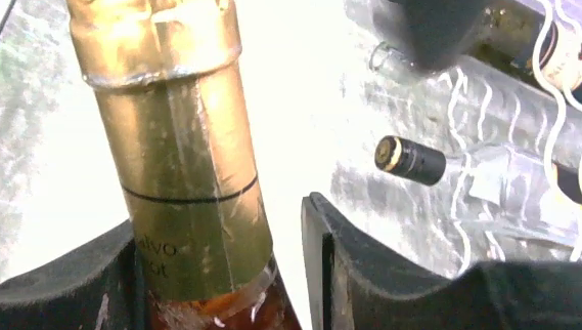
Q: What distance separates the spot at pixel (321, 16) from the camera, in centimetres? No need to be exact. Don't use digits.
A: forty-three centimetres
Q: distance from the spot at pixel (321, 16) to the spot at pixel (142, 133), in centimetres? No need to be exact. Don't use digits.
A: thirty-nine centimetres
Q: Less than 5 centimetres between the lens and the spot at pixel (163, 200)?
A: nope
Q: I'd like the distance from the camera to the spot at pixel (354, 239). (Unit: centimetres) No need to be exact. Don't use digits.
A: ten centimetres
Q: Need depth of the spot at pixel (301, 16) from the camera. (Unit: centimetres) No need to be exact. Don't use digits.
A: forty-two centimetres
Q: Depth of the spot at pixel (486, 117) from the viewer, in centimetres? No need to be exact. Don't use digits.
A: forty-eight centimetres
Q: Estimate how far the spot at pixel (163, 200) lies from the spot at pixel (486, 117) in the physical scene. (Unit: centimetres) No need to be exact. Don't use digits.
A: forty-six centimetres
